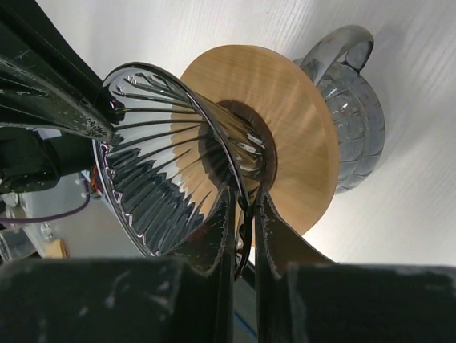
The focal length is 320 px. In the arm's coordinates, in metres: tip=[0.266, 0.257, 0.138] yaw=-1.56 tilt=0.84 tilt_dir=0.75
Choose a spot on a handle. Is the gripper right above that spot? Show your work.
Handle: at (326, 49)
Spot straight below the gripper: (275, 180)
Offset right in the picture ~ 0.009 m
Offset up in the picture ~ 0.067 m
Picture right, in the arm's axes = (cos(yaw), sin(yaw)) = (cos(-1.56), sin(-1.56)) = (0.011, -1.000)
Picture up, in the arm's axes = (-sin(yaw), cos(yaw)) = (1.000, 0.011)
Move = offset right * picture right + offset up * picture up = 0.009 * (0.011, -1.000) + 0.067 * (1.000, 0.011) = (0.067, -0.008) m
Goal = tip + move = (0.266, 0.257) + (0.067, -0.008) = (0.333, 0.249) m
Length of the move = sqrt(0.067**2 + (-0.008)**2) = 0.067 m
Lined up (within 0.02 m)? 0.067 >= 0.02, so no
